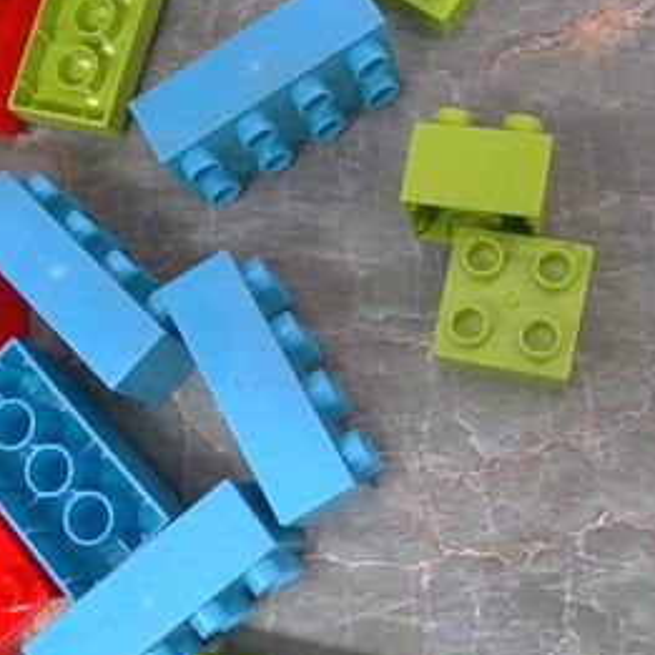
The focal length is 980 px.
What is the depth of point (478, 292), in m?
0.227
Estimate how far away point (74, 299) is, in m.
0.238
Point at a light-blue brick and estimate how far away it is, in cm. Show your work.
Pixel: (282, 84)
Opposite edges: (163, 162), (386, 21)
Span in pixels = √((386 - 163)² + (162 - 21)²) = 264 px
True span ≈ 6.3 cm
Depth = focal length × true span / span in pixels = 980 × 6.3 / 264 = 23.4 cm
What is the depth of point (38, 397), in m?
0.260
